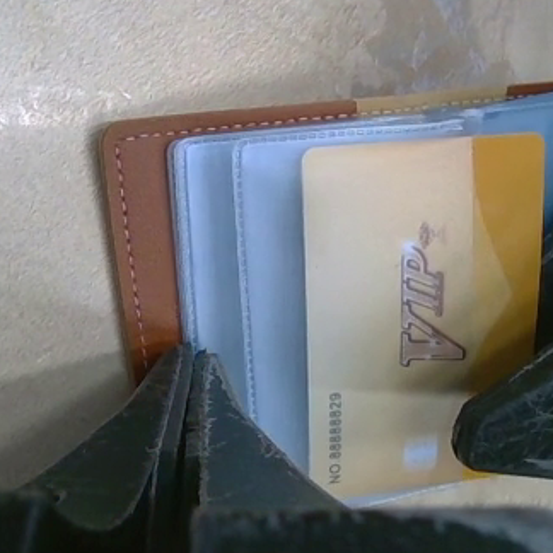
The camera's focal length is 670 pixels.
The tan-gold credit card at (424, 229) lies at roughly 6 in from the camera.
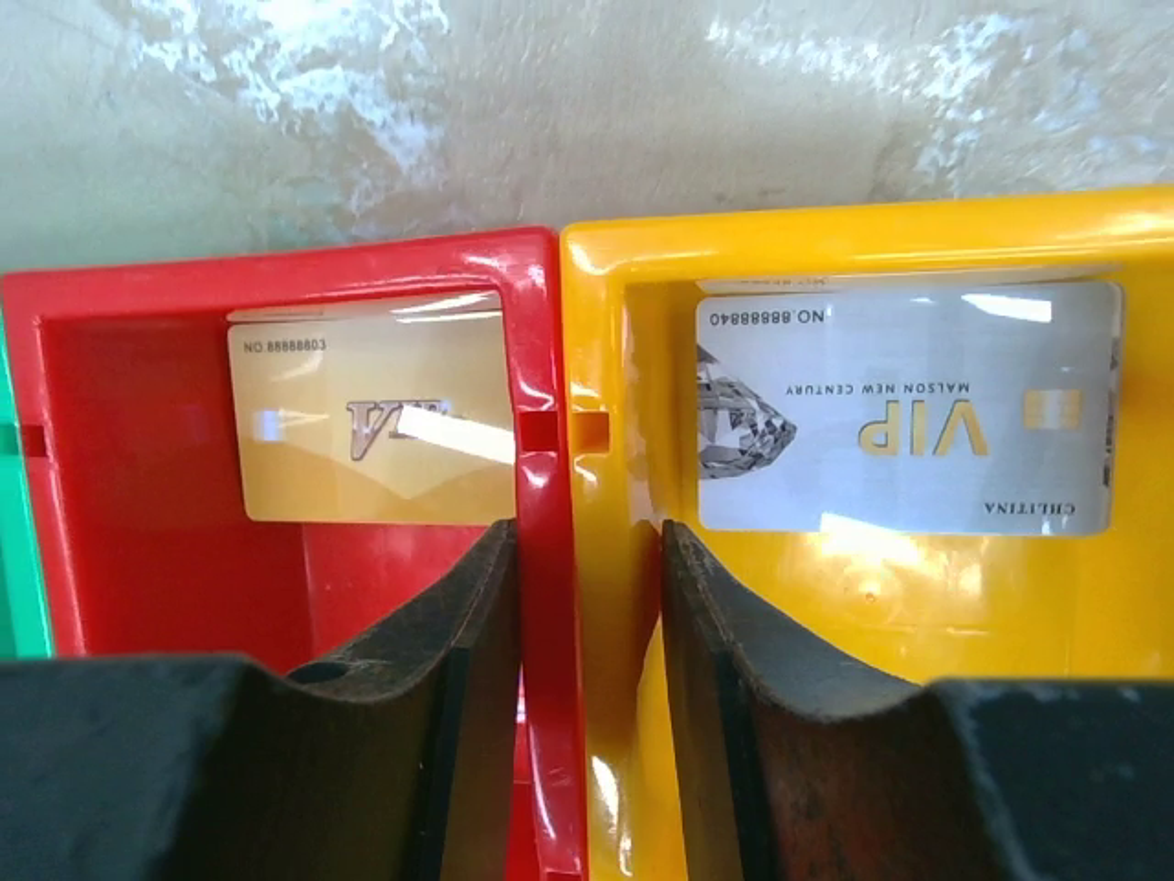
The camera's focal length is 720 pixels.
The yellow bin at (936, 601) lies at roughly 8 in from the camera.
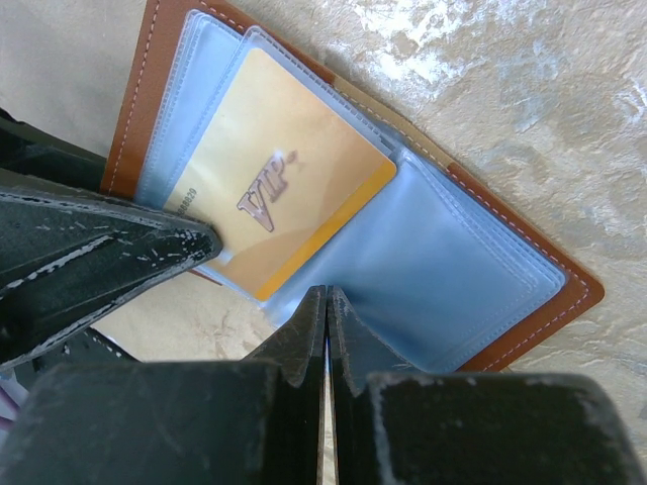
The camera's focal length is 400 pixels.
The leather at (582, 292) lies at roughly 4 in from the camera.
